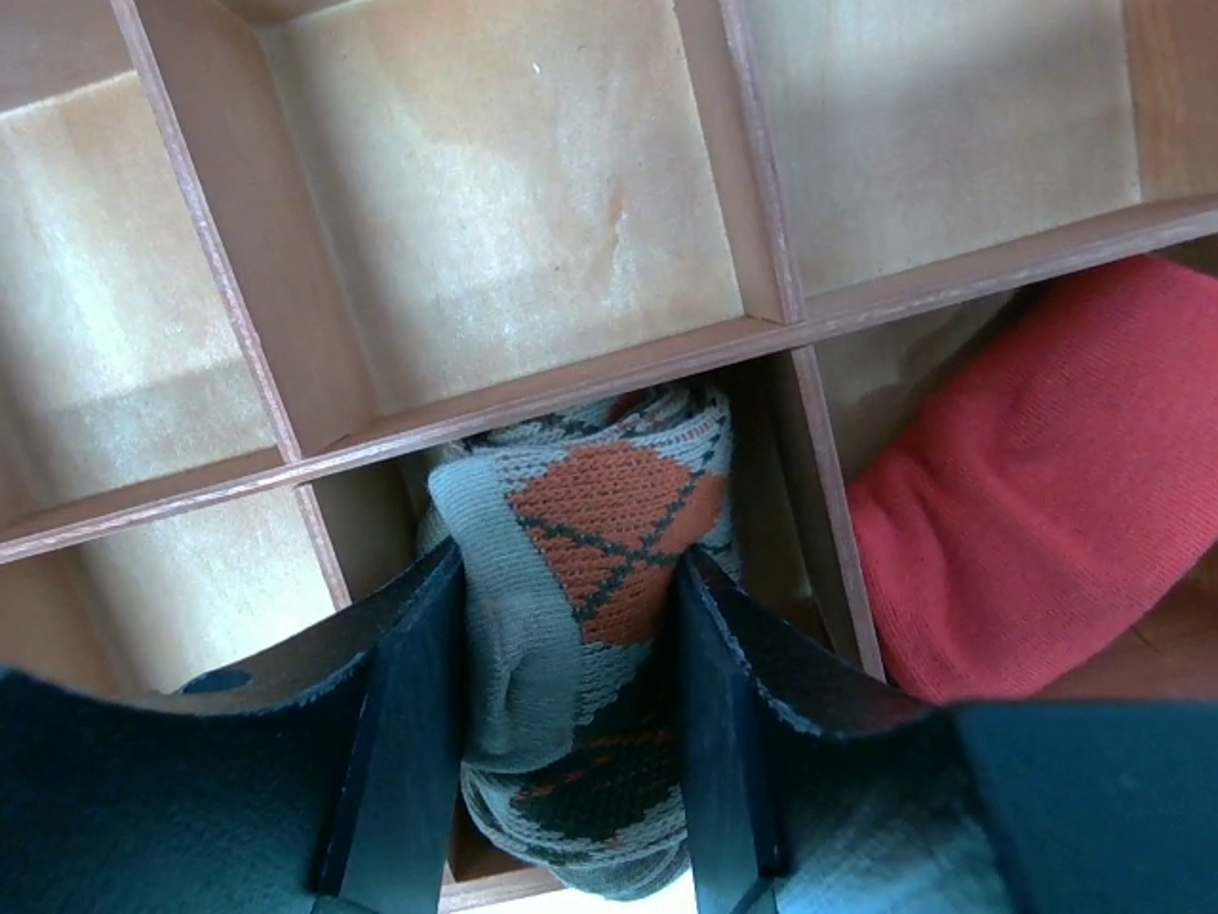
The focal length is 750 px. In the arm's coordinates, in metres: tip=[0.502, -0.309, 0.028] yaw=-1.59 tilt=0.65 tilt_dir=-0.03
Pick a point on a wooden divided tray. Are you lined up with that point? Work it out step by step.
Wooden divided tray: pixel (324, 238)
Where the gripper would land if it went straight down: (576, 550)
Error right in the image ~ -0.052 m
Error up in the image ~ 0.061 m
Image right, in the arm's axes = (cos(yaw), sin(yaw)) = (cos(-1.59), sin(-1.59)) = (-0.019, -1.000)
Image up, in the arm's axes = (-sin(yaw), cos(yaw)) = (1.000, -0.019)
Move = error right * image right + error up * image up = -0.052 * (-0.019, -1.000) + 0.061 * (1.000, -0.019) = (0.062, 0.051) m
Goal = tip + move = (0.502, -0.309) + (0.062, 0.051) = (0.564, -0.258) m
Length of the move = sqrt(0.062**2 + 0.051**2) = 0.080 m
Lined up (within 0.02 m)? 0.080 >= 0.02, so no
